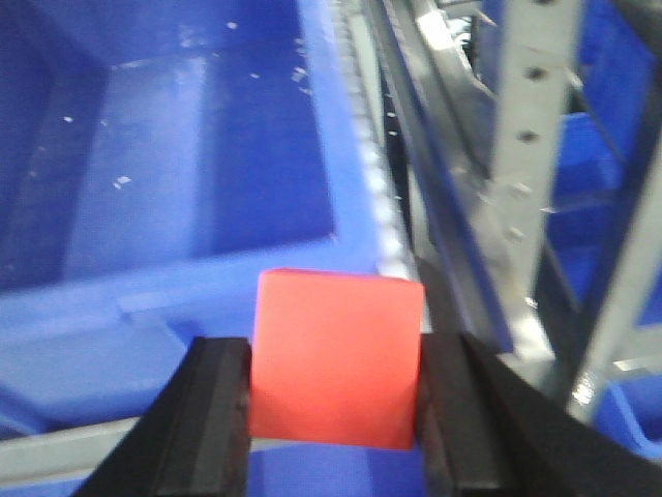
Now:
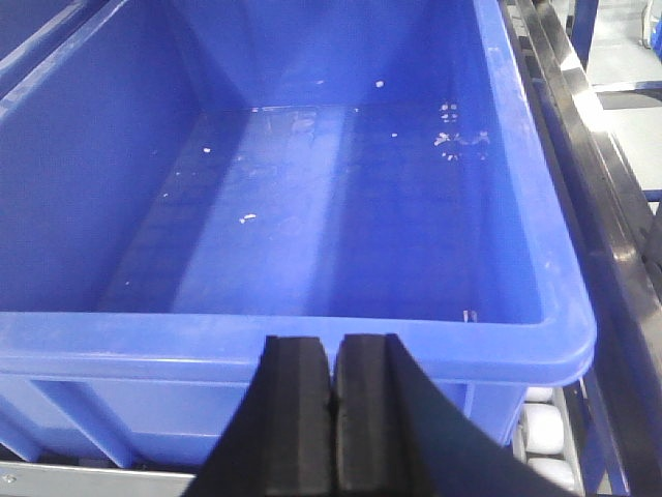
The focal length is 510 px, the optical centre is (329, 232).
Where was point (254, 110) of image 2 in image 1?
[112, 68]
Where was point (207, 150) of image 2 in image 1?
[69, 119]
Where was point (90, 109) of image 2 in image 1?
out of view
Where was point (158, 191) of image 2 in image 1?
[25, 170]
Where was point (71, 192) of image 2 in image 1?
out of view
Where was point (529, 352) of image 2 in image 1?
[327, 260]
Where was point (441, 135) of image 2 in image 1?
[297, 70]
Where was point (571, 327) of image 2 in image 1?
[359, 234]
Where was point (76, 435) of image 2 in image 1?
out of view
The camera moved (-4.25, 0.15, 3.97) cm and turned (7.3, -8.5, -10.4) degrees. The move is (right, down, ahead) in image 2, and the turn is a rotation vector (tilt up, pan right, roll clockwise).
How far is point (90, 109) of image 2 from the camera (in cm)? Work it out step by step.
In image 1: out of view, so can't triangulate
Depth ≈ 44.1 cm
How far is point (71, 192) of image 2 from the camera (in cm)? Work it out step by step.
In image 1: out of view, so can't triangulate
Depth ≈ 41.6 cm
